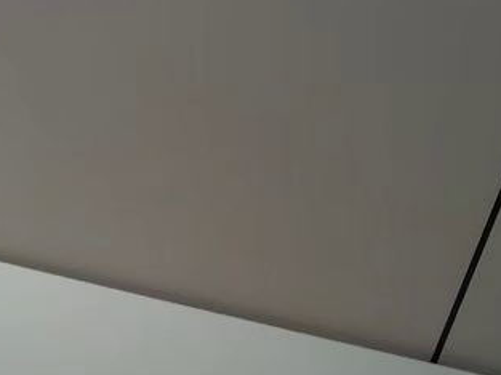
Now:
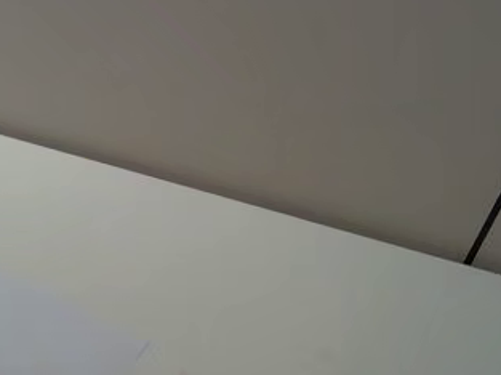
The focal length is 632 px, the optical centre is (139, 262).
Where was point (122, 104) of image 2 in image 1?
[118, 235]
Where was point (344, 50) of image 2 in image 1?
[310, 186]
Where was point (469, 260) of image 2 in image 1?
[435, 358]
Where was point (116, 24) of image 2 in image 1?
[110, 169]
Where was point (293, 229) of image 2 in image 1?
[278, 342]
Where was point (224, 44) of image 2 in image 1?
[206, 183]
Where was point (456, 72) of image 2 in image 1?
[407, 201]
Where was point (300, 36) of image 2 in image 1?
[271, 175]
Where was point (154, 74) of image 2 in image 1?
[146, 209]
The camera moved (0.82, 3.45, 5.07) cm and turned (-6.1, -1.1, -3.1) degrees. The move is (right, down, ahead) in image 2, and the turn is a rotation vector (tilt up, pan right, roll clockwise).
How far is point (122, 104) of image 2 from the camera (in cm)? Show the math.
Match in image 1: (118, 235)
Lens distortion: small
Without the rotation = (118, 235) rotated by (6.1, 1.1, 3.1) degrees = (133, 166)
Parallax in y = 166 − 104 = 62 px
Pixels from centre = 166 − 262 = -96 px
Depth = (focal length × move down − pixels from centre × move ahead) ÷ parallax = (632 × 3.45 − (-96) × 5.07) ÷ 62 = (2180.4 − (-486.72)) ÷ 62 = 2667.12 ÷ 62 = 43.0 cm
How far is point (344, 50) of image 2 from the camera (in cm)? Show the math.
Match in image 1: (310, 186)
Lens distortion: small
Without the rotation = (310, 186) rotated by (6.1, 1.1, 3.1) degrees = (332, 126)
Parallax in y = 126 − 50 = 76 px
Pixels from centre = 126 − 262 = -136 px
Depth = (focal length × move down − pixels from centre × move ahead) ÷ parallax = (632 × 3.45 − (-136) × 5.07) ÷ 76 = (2180.4 − (-689.52)) ÷ 76 = 2869.92 ÷ 76 = 37.8 cm
